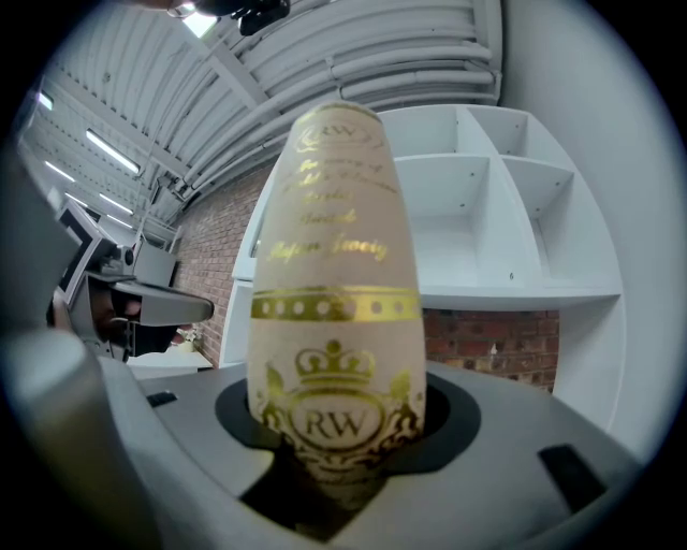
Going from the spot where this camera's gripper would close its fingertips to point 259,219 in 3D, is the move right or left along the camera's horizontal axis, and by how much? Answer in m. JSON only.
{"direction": "left", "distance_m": 0.258}

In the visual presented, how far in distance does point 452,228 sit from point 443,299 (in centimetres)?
32.7

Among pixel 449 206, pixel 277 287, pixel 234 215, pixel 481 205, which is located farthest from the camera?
pixel 234 215

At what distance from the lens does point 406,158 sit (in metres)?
0.335

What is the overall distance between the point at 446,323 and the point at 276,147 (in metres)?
1.921

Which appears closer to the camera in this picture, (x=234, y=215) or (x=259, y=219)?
(x=259, y=219)

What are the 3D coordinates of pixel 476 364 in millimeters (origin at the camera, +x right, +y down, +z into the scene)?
(427, 296, 399)

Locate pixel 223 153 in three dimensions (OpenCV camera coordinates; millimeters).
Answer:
(-1298, -1296, 1263)

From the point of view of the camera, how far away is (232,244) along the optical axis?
108.4 centimetres

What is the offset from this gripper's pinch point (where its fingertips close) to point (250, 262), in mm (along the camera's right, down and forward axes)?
(-251, -83, 304)

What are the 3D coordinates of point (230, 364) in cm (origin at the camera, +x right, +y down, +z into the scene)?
(-33.6, 26.9, 38.2)

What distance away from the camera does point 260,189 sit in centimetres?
118.2

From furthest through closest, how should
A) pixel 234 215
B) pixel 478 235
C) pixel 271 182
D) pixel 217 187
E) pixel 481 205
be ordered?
pixel 217 187 → pixel 234 215 → pixel 271 182 → pixel 478 235 → pixel 481 205

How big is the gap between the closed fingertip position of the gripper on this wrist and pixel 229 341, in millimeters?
457

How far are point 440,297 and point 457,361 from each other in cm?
35.8

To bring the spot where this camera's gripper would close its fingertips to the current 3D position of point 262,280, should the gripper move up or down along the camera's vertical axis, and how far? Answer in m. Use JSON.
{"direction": "up", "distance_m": 0.050}

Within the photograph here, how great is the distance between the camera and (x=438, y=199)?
17.07 inches

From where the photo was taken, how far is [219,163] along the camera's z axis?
1.342 m

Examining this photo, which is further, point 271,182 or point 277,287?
point 271,182

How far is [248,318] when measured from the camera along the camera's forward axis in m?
0.459

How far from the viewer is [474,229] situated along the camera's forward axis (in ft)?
1.359

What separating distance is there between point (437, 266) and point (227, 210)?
70.97 inches

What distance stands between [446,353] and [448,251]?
0.333 m

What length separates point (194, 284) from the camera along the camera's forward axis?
1.209m

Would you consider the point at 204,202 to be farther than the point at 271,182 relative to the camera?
Yes

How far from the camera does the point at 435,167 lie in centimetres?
33.2

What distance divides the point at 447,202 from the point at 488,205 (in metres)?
0.142
